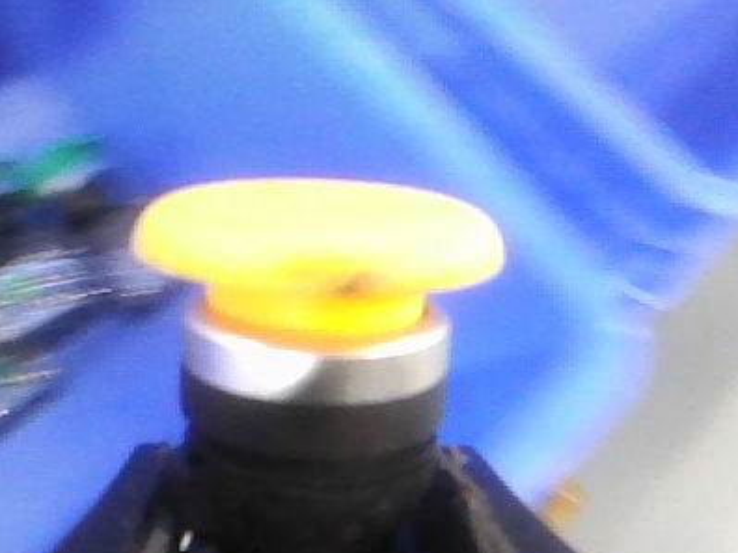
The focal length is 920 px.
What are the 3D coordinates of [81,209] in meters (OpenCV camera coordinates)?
(-0.115, -0.027, 0.361)

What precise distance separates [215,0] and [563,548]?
0.788ft

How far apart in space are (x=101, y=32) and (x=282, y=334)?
289 mm

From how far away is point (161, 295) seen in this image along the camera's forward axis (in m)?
0.36

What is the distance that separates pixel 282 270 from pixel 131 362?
0.30 m

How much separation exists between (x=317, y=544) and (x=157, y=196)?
0.31 metres

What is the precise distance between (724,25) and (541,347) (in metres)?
0.40

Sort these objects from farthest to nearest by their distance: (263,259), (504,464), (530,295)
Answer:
(530,295) > (504,464) > (263,259)

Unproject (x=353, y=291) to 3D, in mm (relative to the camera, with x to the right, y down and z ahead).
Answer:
(-2, 1, 90)

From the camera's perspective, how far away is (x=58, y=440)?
34.9cm

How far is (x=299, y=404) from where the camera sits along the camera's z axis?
9.1cm

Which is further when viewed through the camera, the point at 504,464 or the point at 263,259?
the point at 504,464

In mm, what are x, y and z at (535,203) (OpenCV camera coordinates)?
(47, -21, 267)

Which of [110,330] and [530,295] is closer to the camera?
[530,295]

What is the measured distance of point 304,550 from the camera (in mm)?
95

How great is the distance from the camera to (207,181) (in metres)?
0.35

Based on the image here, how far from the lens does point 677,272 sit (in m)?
0.32

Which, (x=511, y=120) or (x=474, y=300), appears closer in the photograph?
(x=474, y=300)

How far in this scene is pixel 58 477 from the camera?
343 millimetres

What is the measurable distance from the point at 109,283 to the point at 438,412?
276 mm

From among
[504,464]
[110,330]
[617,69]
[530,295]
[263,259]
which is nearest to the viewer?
[263,259]

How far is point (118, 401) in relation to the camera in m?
0.36

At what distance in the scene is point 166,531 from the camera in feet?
0.33
